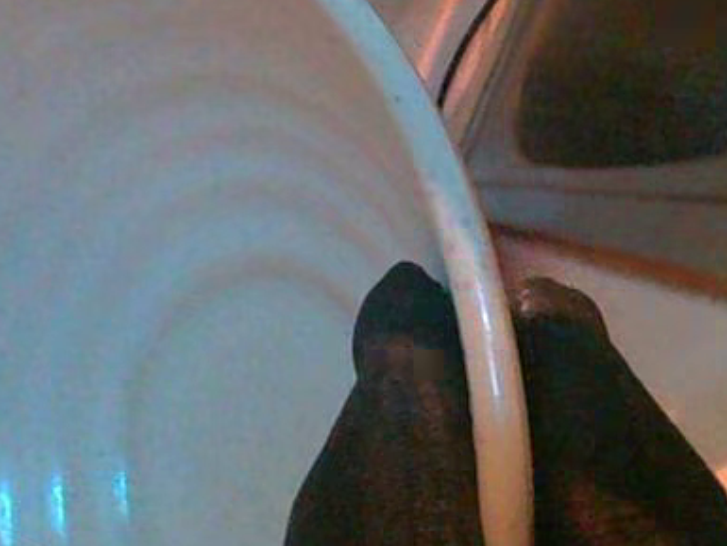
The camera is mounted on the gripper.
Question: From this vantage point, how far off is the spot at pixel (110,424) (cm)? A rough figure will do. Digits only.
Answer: 17

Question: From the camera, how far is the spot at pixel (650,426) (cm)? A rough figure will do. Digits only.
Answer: 7

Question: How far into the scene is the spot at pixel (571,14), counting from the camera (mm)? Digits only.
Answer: 438

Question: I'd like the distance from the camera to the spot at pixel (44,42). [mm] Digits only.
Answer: 137

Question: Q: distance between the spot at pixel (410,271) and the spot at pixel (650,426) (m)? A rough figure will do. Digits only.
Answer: 0.03

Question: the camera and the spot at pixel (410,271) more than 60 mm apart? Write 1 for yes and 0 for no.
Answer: 1

